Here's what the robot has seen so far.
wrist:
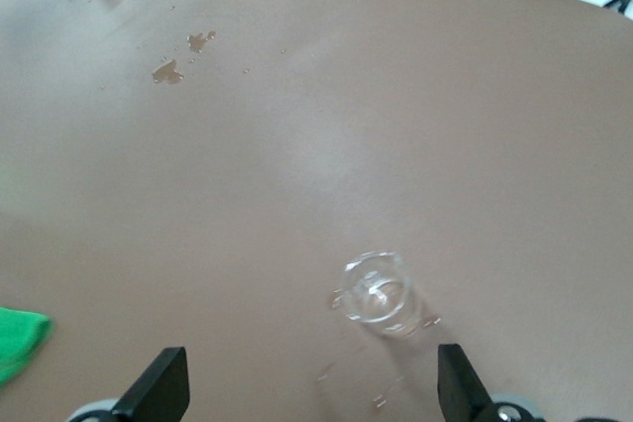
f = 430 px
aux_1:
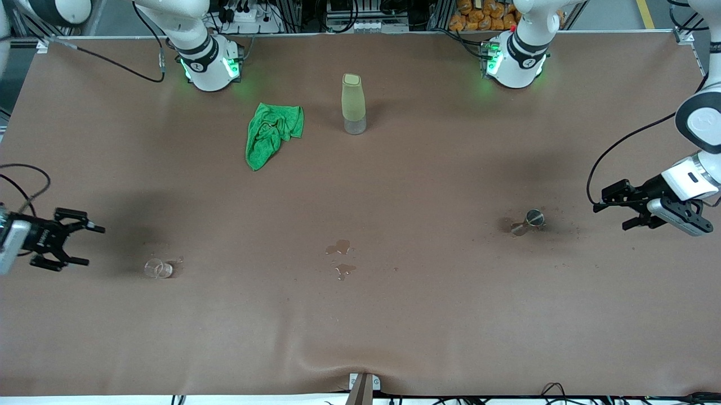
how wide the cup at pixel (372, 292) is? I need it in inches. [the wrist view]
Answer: 3.0
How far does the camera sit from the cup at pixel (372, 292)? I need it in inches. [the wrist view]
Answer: 13.8
